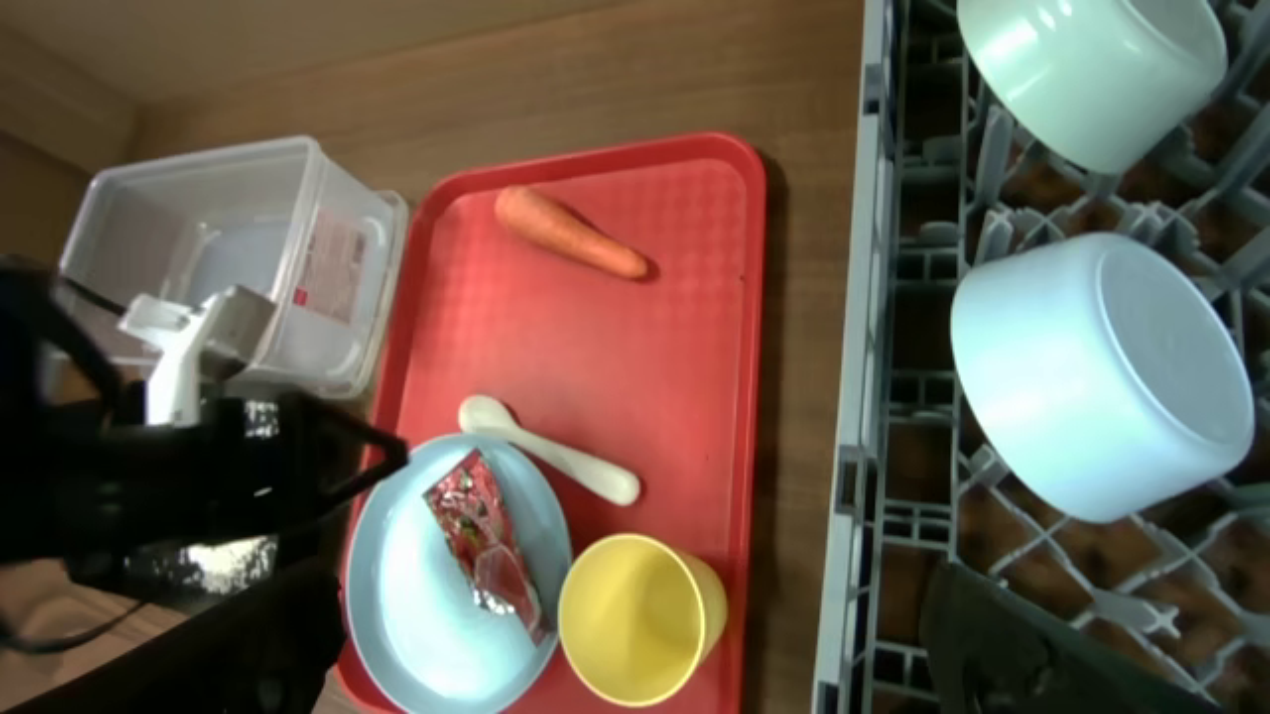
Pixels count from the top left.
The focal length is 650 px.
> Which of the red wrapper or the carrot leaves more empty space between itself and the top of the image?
the red wrapper
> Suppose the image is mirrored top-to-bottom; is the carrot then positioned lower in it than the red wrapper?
yes
